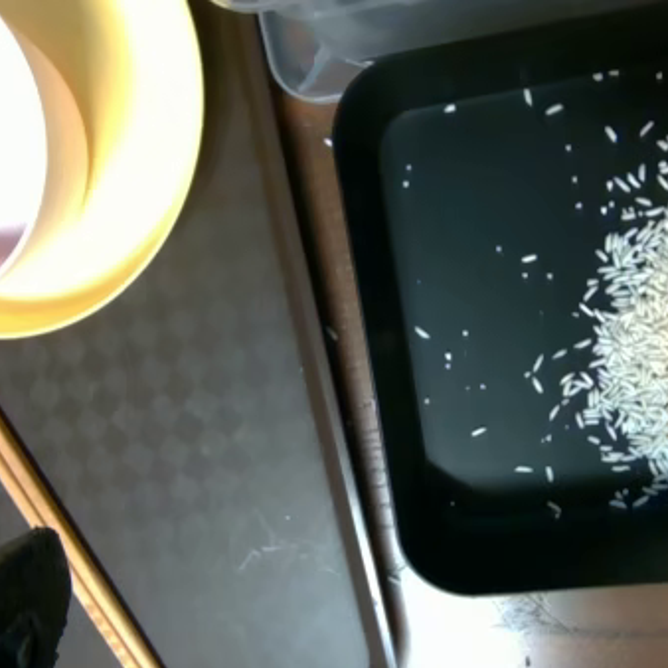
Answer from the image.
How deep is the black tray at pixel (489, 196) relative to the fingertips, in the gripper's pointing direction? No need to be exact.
7 inches
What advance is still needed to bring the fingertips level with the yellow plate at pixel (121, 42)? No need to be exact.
8 inches
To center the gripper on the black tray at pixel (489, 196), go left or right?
Right
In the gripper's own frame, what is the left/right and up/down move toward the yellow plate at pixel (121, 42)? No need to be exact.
4 inches to the left, 3 inches up
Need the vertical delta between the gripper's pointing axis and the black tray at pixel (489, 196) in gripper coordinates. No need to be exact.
1 inch up
